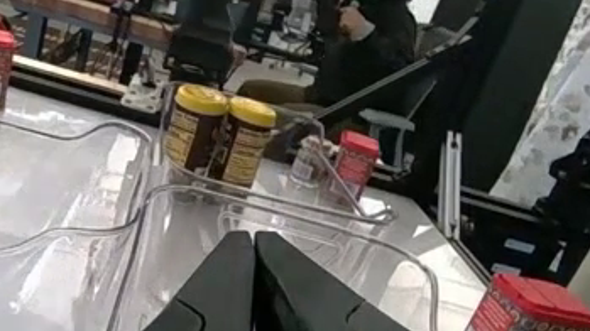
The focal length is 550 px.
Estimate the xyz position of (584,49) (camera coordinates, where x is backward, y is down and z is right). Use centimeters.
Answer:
(-351.6, -68.4, 167.7)

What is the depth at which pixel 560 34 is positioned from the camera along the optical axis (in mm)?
3622

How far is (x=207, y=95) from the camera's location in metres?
0.521

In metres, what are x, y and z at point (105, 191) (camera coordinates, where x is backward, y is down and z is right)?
(-0.510, 0.025, -0.184)

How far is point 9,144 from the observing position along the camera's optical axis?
53.0cm

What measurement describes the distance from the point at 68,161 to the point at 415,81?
1.638ft

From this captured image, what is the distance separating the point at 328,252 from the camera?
1.841ft

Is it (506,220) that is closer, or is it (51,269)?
(51,269)

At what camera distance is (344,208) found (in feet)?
2.302

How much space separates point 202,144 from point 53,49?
1463 millimetres

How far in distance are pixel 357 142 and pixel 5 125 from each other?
413 millimetres

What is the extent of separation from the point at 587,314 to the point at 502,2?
47.2 centimetres

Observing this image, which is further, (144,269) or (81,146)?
(81,146)

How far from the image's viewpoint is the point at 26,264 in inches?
14.39

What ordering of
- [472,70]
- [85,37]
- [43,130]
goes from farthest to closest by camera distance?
[85,37], [472,70], [43,130]

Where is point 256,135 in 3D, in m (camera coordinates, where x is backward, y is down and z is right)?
(-0.537, -0.029, -0.040)

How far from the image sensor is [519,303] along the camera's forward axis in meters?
0.410

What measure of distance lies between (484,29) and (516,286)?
45.1cm

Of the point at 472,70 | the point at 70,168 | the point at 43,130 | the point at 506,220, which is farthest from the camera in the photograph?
the point at 506,220

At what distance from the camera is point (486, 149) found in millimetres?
3717

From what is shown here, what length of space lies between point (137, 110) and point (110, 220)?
0.298 metres

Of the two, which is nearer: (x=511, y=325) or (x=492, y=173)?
(x=511, y=325)

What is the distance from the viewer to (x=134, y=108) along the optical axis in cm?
73.1
